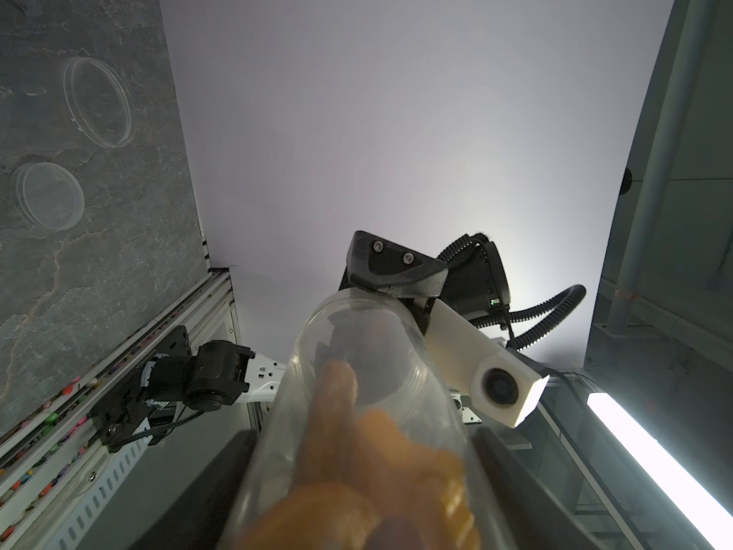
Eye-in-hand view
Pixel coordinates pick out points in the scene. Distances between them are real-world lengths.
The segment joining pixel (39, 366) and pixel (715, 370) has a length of 324.7cm.
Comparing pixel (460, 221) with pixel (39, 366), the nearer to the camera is pixel (39, 366).
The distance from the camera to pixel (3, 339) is 26.5cm.
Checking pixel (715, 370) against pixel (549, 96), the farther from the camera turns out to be pixel (715, 370).
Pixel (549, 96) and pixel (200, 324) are 80.8cm apart.
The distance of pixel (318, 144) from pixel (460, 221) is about 34.5cm.
